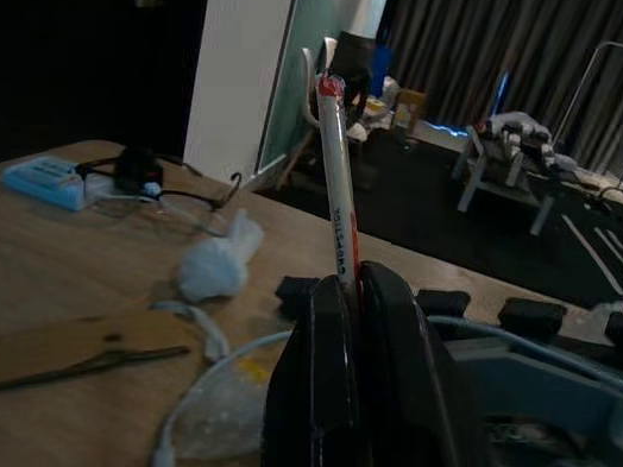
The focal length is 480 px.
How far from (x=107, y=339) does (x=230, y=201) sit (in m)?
0.26

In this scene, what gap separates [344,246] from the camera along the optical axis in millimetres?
99

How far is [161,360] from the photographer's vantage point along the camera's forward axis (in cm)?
31.4

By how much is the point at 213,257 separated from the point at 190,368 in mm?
86

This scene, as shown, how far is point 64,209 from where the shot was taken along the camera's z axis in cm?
45.5

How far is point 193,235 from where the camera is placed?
0.47 metres

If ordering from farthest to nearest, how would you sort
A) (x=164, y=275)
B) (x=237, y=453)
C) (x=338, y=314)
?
1. (x=164, y=275)
2. (x=237, y=453)
3. (x=338, y=314)

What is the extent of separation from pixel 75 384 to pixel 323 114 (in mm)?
254

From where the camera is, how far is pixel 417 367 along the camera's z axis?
7.3 centimetres

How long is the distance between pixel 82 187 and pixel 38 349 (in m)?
0.21

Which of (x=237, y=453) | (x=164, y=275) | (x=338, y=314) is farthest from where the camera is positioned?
(x=164, y=275)

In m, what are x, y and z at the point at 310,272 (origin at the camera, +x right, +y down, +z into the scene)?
(0.000, 0.035, 0.439)

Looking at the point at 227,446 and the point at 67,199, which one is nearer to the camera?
the point at 227,446

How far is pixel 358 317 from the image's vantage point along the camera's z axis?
3.56 inches

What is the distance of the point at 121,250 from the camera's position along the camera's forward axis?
41.9cm

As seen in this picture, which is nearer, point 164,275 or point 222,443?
point 222,443

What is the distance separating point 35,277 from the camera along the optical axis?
360mm

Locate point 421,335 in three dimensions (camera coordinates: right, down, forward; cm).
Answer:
(1.7, 1.6, 7.7)

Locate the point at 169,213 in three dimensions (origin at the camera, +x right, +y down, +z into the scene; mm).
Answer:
(-145, -21, 496)

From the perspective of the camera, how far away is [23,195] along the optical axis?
1.507 feet

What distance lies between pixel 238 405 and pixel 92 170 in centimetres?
30.1

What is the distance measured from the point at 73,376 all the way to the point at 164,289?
0.356ft

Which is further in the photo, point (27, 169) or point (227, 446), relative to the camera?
point (27, 169)
